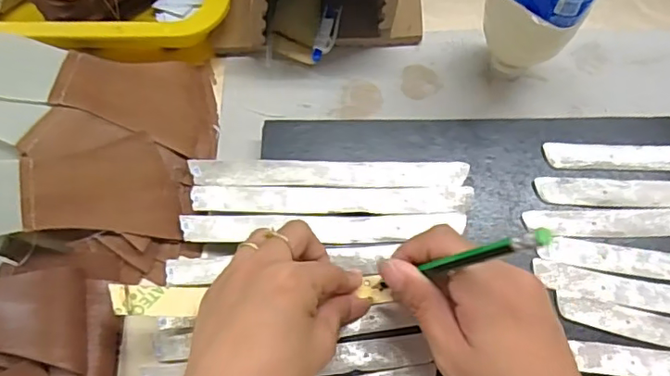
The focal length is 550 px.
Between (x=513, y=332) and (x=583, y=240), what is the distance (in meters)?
0.138

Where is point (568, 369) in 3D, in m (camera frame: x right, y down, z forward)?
(0.114, 0.089, 0.264)

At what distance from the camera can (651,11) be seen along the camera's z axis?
446 millimetres

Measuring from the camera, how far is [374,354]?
33.9cm

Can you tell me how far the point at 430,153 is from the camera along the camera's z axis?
1.264 ft

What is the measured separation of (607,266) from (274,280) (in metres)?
0.221

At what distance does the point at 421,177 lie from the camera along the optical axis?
14.79 inches

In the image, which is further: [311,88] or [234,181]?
[311,88]

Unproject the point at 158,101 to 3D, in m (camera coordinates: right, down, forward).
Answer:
(-0.129, -0.064, 0.407)

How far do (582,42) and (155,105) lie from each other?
1.095 ft

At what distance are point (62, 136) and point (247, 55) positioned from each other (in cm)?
15.2

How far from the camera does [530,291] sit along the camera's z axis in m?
0.263

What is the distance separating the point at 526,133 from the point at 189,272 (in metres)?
0.255

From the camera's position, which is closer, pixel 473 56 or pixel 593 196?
pixel 593 196

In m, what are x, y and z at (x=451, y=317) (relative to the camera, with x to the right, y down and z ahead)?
(0.057, 0.064, 0.267)

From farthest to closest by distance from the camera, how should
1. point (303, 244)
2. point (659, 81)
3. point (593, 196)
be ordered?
point (659, 81) > point (593, 196) > point (303, 244)

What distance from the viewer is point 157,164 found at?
0.391 m

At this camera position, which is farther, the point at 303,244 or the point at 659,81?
the point at 659,81

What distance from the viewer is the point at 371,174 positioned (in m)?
0.380

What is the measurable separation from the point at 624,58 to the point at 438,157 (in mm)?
185

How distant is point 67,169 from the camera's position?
0.368 metres

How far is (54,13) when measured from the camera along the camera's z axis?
41.2 centimetres

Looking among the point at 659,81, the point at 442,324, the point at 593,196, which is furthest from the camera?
the point at 659,81
